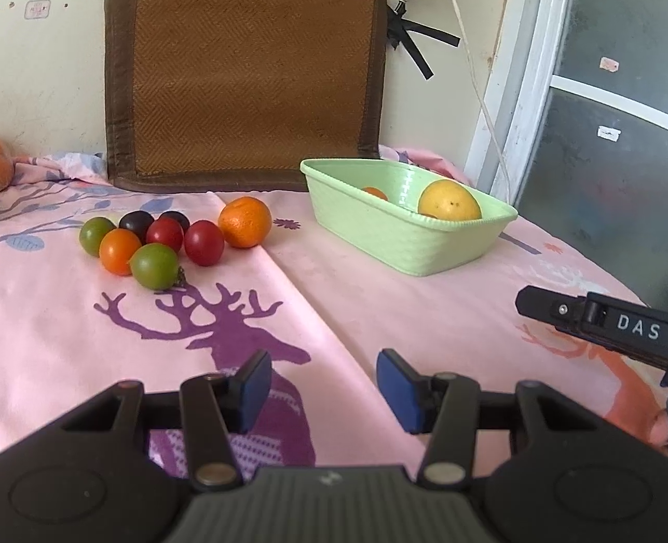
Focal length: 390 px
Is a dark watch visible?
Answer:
No
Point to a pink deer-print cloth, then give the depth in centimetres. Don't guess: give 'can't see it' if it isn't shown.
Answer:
(35, 353), 14.8cm
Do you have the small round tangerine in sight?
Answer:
Yes
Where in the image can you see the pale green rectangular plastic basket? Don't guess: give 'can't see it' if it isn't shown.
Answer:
(393, 243)
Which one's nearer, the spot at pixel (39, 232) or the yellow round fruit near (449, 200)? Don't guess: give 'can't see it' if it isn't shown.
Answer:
The spot at pixel (39, 232)
